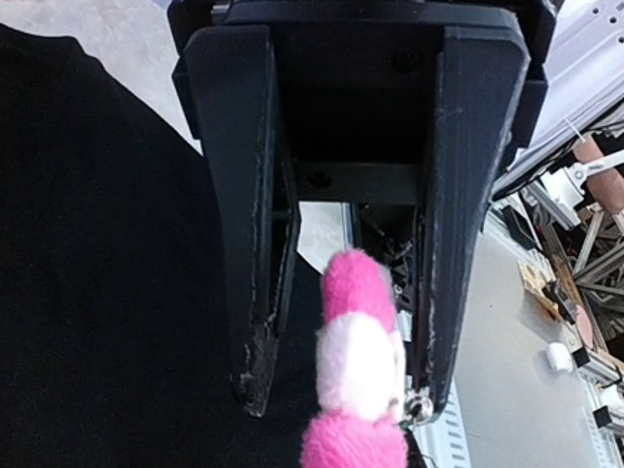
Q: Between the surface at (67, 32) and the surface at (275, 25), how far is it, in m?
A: Straight line: 0.319 metres.
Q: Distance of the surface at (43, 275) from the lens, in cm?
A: That's 23.9 centimetres.
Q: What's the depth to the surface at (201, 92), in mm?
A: Approximately 112 millimetres.
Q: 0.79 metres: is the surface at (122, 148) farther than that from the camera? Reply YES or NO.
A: NO
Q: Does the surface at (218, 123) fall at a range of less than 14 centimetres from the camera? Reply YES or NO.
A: YES
